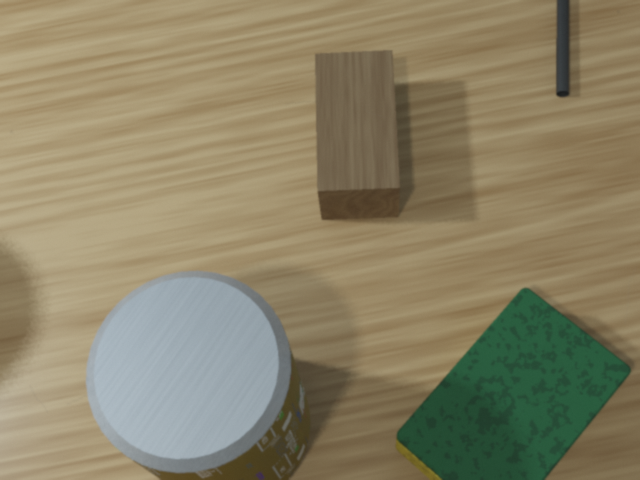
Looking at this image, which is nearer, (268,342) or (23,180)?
(268,342)

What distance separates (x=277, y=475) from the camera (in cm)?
40.2

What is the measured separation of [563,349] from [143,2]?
29.6 centimetres

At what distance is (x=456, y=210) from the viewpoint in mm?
475

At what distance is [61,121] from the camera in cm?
50.8

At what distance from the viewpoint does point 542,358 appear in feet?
1.359

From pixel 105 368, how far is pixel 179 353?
2.7 centimetres

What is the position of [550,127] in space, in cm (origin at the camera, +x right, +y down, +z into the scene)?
(11.8, -5.7, 49.0)

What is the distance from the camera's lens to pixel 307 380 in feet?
1.468

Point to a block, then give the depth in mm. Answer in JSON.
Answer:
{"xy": [356, 135], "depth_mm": 456}

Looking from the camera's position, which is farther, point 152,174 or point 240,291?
point 152,174

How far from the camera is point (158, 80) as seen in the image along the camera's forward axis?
20.23 inches

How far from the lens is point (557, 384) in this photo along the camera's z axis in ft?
1.344

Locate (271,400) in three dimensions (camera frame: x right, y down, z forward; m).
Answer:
(-0.017, 0.056, 0.333)

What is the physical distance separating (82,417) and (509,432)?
195 millimetres

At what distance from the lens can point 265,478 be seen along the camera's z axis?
0.389m

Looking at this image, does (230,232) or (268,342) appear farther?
(230,232)

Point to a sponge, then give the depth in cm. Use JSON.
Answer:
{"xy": [513, 398], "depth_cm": 40.9}

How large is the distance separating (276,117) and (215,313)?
0.180 meters
